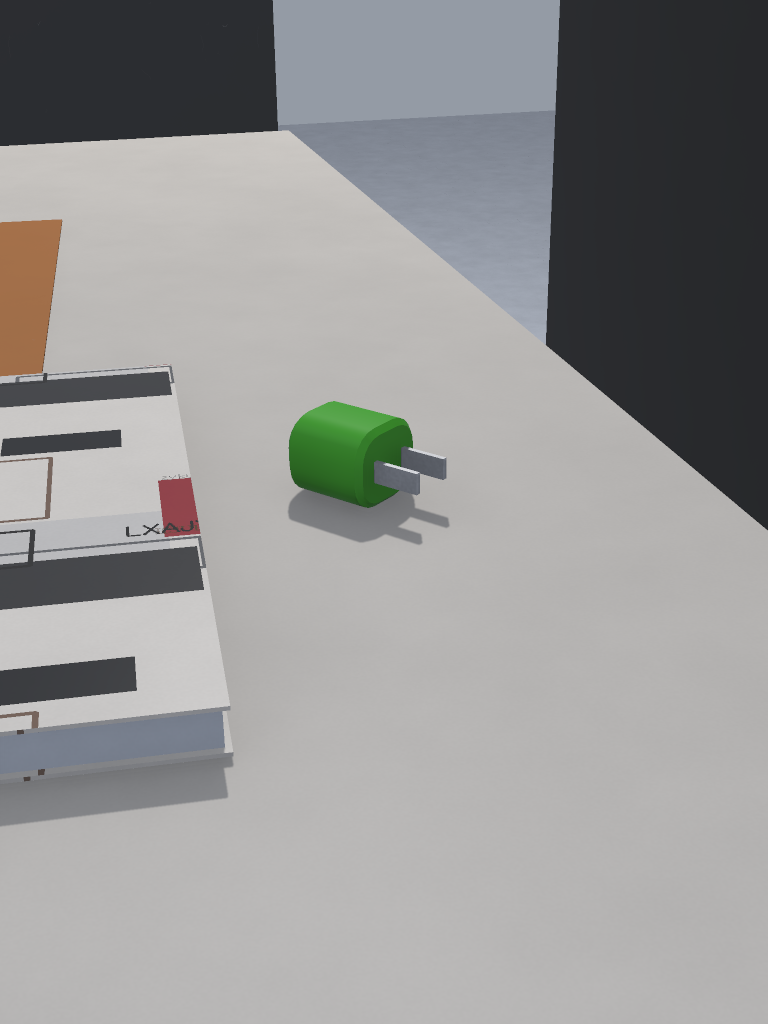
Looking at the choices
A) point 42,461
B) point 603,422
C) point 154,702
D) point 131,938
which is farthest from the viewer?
point 603,422

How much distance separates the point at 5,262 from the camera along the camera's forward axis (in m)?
0.633

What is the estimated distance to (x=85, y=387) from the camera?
0.443m

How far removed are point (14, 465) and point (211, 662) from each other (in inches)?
4.95

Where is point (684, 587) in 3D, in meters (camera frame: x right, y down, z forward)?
(0.075, 0.019, 0.344)

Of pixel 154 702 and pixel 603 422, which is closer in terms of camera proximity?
pixel 154 702

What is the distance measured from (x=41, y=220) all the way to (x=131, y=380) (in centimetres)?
29.6

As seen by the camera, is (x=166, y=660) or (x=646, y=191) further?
(x=646, y=191)

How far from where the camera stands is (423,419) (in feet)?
1.479

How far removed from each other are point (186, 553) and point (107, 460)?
0.216 ft

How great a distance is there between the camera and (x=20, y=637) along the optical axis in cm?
29.9

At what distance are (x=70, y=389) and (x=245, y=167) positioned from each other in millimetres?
428

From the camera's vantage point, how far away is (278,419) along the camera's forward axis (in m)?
0.452

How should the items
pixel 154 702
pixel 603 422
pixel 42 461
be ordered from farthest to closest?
1. pixel 603 422
2. pixel 42 461
3. pixel 154 702

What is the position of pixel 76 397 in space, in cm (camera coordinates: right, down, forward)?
(-9.7, -3.6, 43.5)

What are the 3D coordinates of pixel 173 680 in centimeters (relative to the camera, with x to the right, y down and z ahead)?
(-4.3, 3.4, 28.2)

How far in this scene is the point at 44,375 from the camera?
454 millimetres

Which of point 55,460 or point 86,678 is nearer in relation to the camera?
point 86,678

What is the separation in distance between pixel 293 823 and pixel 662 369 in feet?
2.200

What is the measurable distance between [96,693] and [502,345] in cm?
28.0

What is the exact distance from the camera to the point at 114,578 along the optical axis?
32.3 centimetres

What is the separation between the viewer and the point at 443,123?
5.002 m

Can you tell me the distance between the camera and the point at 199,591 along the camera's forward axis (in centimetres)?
31.7
